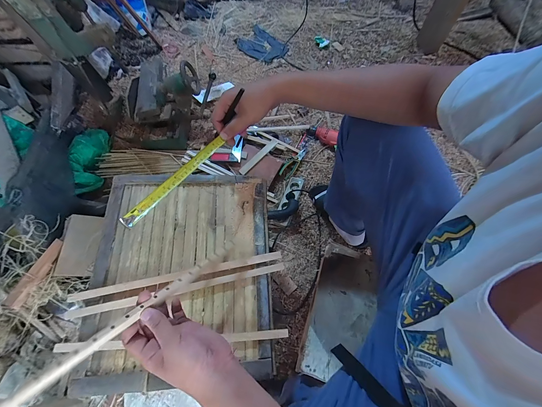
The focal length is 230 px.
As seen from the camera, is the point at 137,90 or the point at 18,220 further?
the point at 137,90

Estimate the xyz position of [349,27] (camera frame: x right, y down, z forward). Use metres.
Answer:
(0.430, -0.968, 1.267)

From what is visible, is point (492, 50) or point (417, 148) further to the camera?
point (492, 50)

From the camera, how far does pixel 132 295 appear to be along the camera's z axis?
0.436 metres

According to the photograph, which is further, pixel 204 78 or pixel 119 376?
pixel 204 78

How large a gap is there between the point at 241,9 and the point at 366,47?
32.81 inches

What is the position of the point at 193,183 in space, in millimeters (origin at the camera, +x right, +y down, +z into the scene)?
(-179, -47, 531)

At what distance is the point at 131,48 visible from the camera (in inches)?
48.66

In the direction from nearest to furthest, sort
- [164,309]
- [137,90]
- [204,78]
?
[164,309], [137,90], [204,78]

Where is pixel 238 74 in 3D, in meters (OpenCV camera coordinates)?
(-0.172, -0.682, 1.214)

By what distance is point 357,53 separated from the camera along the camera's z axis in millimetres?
1185

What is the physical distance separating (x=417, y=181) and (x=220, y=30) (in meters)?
1.477

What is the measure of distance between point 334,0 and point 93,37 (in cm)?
131.1

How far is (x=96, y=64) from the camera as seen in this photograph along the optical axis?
105.3 cm

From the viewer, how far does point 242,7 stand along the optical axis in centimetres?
144.7

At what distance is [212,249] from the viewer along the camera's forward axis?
0.483 meters

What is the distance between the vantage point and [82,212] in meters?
0.804

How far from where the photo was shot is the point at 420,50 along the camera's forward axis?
1.073 m

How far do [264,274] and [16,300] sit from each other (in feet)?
2.504

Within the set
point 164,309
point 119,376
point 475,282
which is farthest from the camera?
point 119,376

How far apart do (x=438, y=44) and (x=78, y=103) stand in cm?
170.6

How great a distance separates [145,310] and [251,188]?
12.25 inches

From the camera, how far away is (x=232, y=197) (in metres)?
0.524
